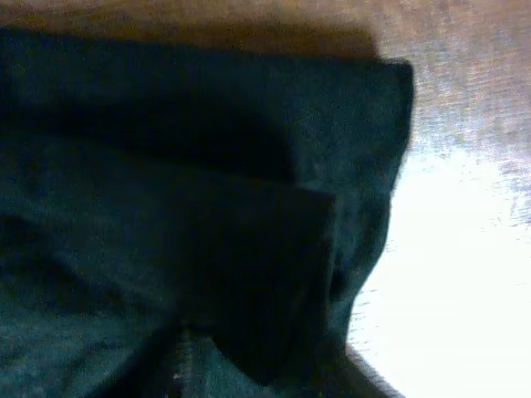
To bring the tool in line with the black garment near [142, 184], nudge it left.
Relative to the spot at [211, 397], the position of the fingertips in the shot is higher.
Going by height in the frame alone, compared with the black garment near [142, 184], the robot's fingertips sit lower.
